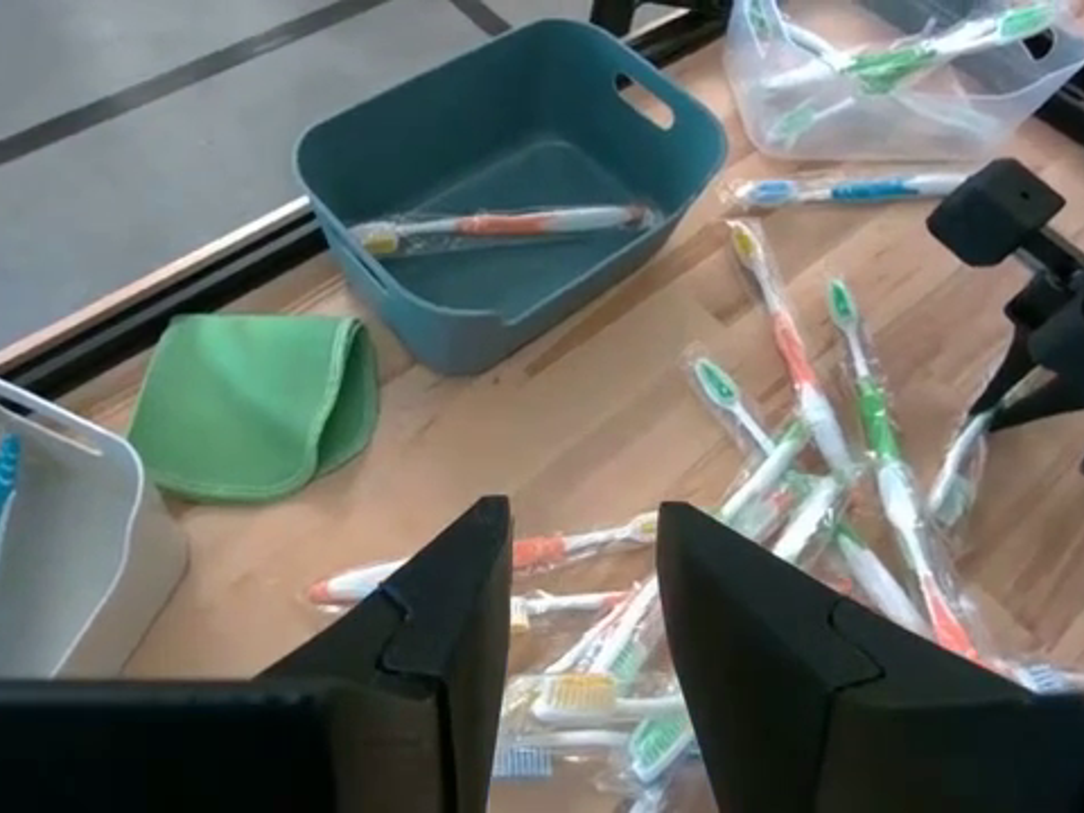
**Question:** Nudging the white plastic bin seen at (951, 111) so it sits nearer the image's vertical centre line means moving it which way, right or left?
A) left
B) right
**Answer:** A) left

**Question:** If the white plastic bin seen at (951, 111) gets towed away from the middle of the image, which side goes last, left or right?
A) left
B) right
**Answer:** A) left

